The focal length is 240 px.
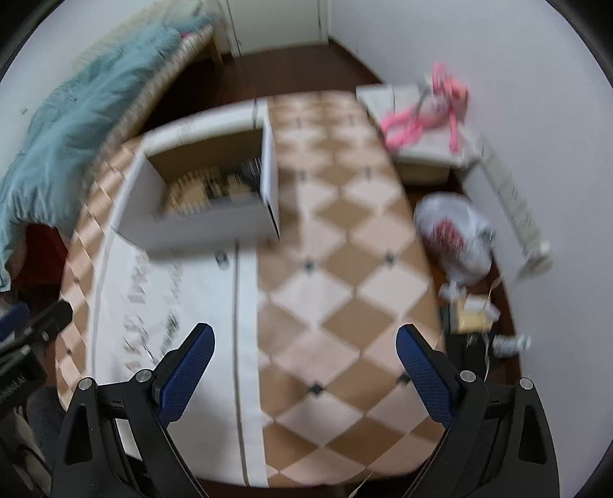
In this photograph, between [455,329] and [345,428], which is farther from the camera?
[455,329]

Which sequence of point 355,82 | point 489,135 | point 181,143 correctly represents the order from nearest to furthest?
point 181,143, point 489,135, point 355,82

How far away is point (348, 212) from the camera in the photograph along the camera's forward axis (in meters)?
0.258

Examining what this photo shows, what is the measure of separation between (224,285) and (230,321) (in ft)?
0.125

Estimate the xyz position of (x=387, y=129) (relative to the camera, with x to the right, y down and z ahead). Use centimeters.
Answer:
(26.5, -42.1, 64.3)

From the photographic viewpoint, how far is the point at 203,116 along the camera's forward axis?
0.368 meters

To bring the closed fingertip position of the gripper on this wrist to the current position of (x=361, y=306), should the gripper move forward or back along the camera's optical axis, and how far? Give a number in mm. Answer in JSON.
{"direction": "forward", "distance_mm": 88}

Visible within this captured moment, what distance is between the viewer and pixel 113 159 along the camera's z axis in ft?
1.178

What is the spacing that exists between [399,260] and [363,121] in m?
0.241

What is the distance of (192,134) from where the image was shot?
34.6 centimetres

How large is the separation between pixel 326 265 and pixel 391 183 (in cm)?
13.8

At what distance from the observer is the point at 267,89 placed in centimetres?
116.6

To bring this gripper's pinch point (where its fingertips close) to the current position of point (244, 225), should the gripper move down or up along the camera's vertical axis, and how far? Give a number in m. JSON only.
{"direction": "up", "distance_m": 0.070}

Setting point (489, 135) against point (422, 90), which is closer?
point (489, 135)

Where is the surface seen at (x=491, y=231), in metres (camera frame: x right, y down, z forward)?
(0.532, -0.082, 0.514)

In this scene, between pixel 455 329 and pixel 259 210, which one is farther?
pixel 455 329

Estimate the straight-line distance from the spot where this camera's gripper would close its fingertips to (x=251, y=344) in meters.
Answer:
0.106

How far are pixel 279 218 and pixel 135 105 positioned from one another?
2.425 ft

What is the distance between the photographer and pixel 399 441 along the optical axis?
16.2 centimetres

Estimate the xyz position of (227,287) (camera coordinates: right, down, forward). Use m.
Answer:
(-0.080, 0.028, 0.234)

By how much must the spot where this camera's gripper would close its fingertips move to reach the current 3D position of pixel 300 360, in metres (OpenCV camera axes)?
(-0.004, 0.055, 0.073)

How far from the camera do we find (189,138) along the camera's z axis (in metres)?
0.237

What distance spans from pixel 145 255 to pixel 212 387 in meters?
0.185

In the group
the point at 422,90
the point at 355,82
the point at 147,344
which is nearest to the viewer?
the point at 147,344

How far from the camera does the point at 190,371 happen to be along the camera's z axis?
0.081 meters

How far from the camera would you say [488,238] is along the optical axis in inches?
20.56

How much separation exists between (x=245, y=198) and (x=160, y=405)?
0.821 ft
